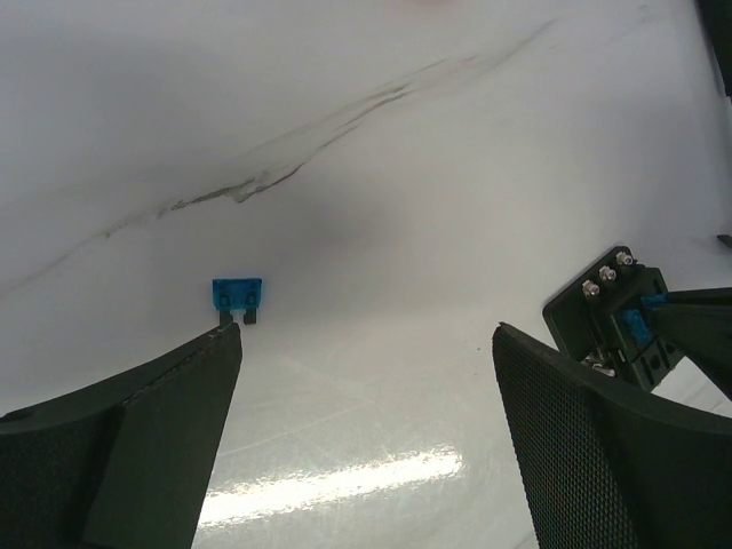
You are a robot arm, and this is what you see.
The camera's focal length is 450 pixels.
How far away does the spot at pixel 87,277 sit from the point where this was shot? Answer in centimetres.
16.1
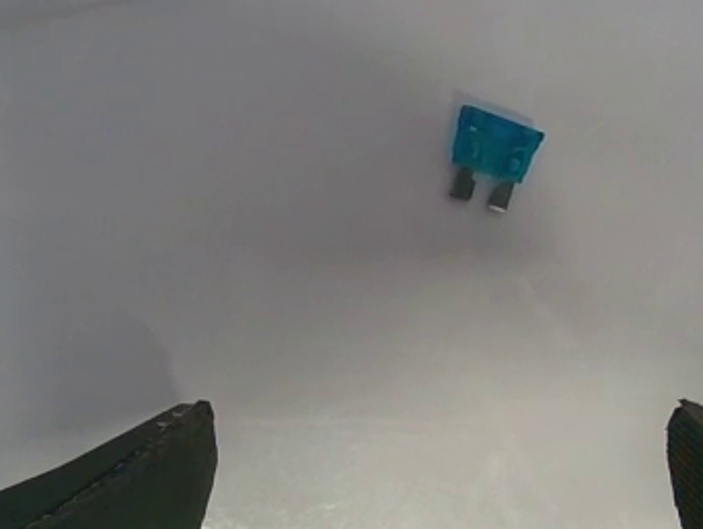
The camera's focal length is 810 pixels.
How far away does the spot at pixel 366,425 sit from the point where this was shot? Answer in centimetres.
17.5
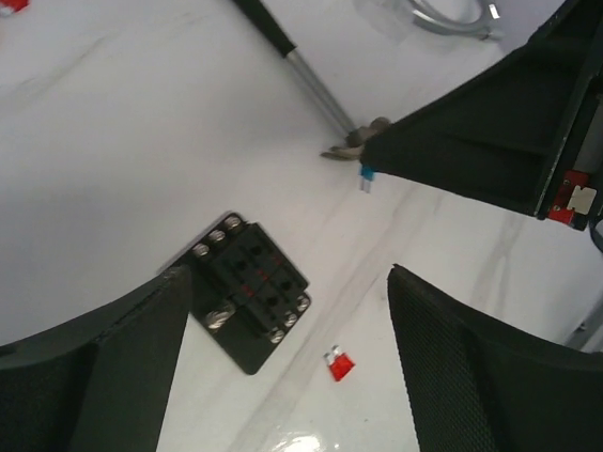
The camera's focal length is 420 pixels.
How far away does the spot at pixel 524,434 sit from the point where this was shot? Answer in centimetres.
6.2
